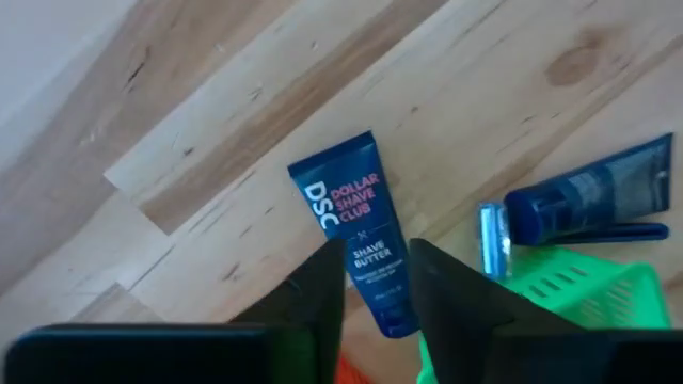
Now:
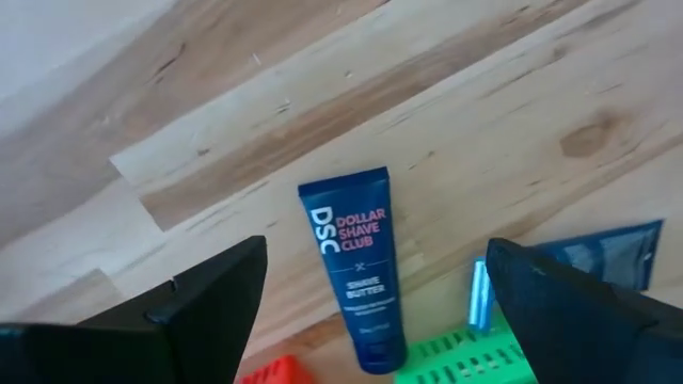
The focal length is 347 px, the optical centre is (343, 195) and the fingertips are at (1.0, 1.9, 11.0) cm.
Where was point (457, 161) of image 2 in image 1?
[442, 112]
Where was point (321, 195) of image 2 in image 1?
[312, 172]
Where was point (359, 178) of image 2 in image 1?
[345, 148]
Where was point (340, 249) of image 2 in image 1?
[340, 221]
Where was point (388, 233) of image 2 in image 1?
[385, 196]
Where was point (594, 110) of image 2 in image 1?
[578, 30]
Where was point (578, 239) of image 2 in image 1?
[584, 168]
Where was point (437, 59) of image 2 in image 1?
[401, 11]
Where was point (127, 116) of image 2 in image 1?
[111, 130]
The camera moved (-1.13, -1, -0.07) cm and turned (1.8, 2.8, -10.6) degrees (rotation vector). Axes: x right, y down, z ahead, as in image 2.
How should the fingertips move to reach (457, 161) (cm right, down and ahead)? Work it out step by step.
Match in image 1: (442, 112)
Lens distortion: small
Corrected for the turn = (442, 112) rotated by (-1.8, -2.8, 10.6) degrees = (436, 142)
Shift in x = 436 − 457 = -21 px
Pixels from centre = 436 − 343 = 93 px
Depth = (focal length × move right − pixels from centre × move ahead) ÷ shift = (347 × (-1.13) − 93 × (-0.07)) ÷ (-21) = (-392.11 − (-6.51)) ÷ (-21) = -385.6 ÷ (-21) = 18.4 cm
Right of the camera = (x − centre x) × depth ÷ focal length = (457 − 343) × 18.4 ÷ 347 = 6.0 cm
Down from the camera = (y − centre y) × depth ÷ focal length = (161 − 195) × 18.4 ÷ 347 = -1.8 cm
Offset = (right, down, depth) − fingertips = (6.0, -1.8, 18.4) − (1.0, 1.9, 11.0) = (5.0, -3.7, 7.4) cm
Between the fingers? no
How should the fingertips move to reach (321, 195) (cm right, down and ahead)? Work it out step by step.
Match in image 1: (312, 172)
Lens distortion: small
Corrected for the turn = (312, 172) rotated by (-1.8, -2.8, 10.6) degrees = (299, 176)
Shift in x = 299 − 321 = -22 px
Pixels from centre = 299 − 343 = -44 px
Depth = (focal length × move right − pixels from centre × move ahead) ÷ shift = (347 × (-1.13) − (-44) × (-0.07)) ÷ (-22) = (-392.11 − 3.08) ÷ (-22) = -395.19 ÷ (-22) = 18.0 cm
Right of the camera = (x − centre x) × depth ÷ focal length = (321 − 343) × 18.0 ÷ 347 = -1.1 cm
Down from the camera = (y − centre y) × depth ÷ focal length = (195 − 195) × 18.0 ÷ 347 = 0.0 cm
Offset = (right, down, depth) − fingertips = (-1.1, 0.0, 18.0) − (1.0, 1.9, 11.0) = (-2.1, -1.9, 7.0) cm
Between the fingers? no
